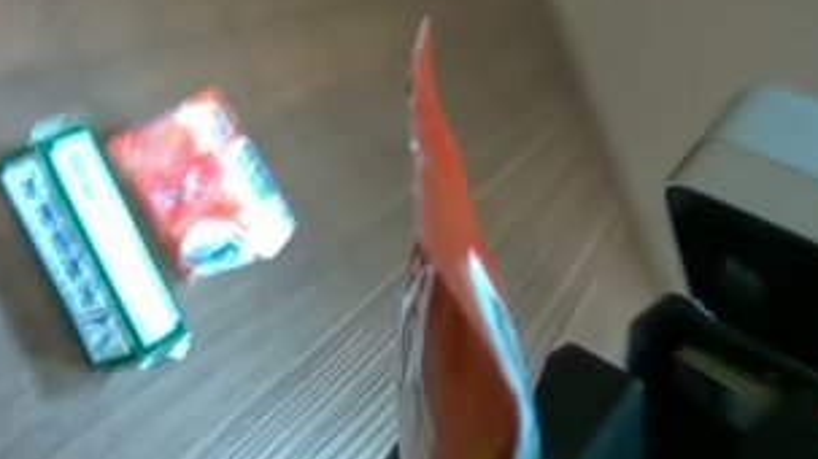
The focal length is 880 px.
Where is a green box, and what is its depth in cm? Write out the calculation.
Pixel: (55, 176)
Edge pixels: (34, 133), (149, 362)
Apparent span = √((149 - 34)² + (362 - 133)²) = 256 px
Actual span ≈ 9.6 cm
Distance = focal length · actual span / apparent span = 880 · 9.6 / 256 = 33.0 cm
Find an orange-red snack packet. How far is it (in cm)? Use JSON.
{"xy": [471, 449], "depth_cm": 7.1}
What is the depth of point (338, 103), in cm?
53.5
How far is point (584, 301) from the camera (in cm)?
75.3
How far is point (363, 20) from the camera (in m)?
0.584
